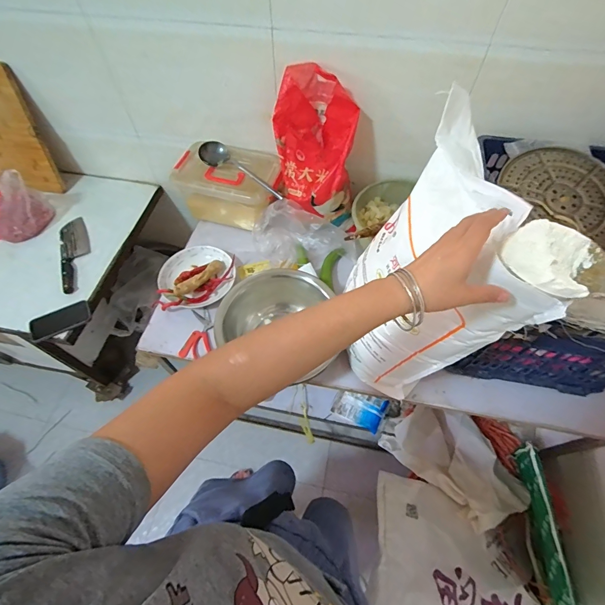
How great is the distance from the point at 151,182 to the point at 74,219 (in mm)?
293

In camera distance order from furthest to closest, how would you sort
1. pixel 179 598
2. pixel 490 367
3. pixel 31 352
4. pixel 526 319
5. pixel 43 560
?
pixel 31 352 > pixel 490 367 > pixel 526 319 > pixel 179 598 > pixel 43 560

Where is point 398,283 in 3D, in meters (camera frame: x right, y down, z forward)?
(0.096, -0.019, 0.342)

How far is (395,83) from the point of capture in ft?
2.682

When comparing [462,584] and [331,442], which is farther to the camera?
[331,442]

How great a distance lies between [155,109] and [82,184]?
15.97 inches

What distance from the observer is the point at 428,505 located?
0.894 meters

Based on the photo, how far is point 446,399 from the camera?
2.483 ft

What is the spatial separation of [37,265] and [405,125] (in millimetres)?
1182

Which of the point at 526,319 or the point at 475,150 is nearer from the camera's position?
the point at 526,319

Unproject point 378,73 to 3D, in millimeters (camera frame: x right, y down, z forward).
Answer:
(180, -545, 812)

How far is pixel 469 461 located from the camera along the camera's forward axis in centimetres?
92.6

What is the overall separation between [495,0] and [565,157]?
0.351 meters

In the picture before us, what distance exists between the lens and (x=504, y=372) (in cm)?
77.1

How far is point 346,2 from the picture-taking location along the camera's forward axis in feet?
2.374

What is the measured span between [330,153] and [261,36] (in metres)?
0.383

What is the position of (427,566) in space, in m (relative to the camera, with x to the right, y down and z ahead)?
(0.296, 0.627, 0.811)

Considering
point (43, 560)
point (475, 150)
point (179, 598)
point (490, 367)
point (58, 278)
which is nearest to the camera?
point (43, 560)

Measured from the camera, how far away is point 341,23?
2.467ft

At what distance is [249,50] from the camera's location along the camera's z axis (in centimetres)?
97.0

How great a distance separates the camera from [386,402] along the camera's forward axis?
1.121 metres

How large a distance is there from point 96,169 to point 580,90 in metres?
1.404

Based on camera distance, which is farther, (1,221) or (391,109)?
(1,221)
